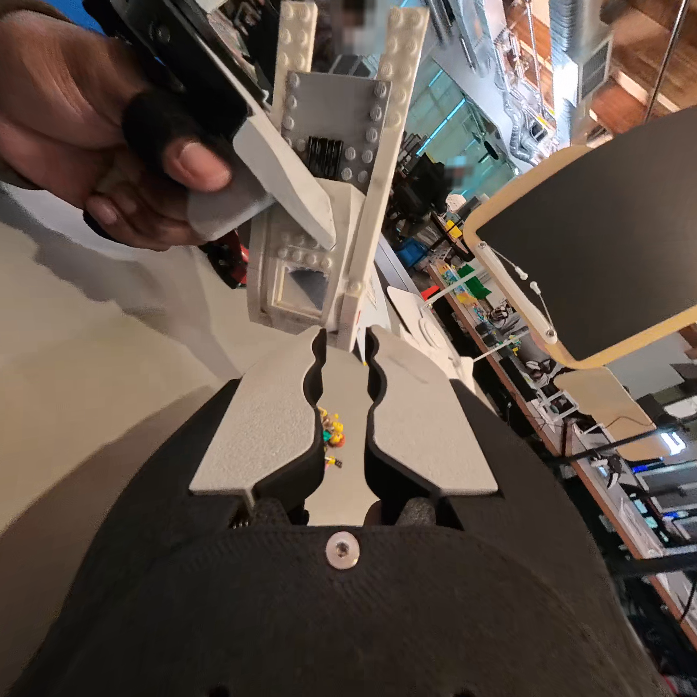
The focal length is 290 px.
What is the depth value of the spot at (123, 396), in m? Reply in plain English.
The estimated depth of the spot at (123, 396) from the camera is 0.158m.

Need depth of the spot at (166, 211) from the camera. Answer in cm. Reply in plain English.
The camera sees the spot at (166, 211) at a depth of 15.6cm.

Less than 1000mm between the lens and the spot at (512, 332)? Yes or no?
no

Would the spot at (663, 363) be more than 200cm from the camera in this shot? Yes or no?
yes

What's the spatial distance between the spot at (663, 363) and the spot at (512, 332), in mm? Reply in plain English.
The estimated distance from the spot at (512, 332) to the spot at (663, 363) is 4407mm.

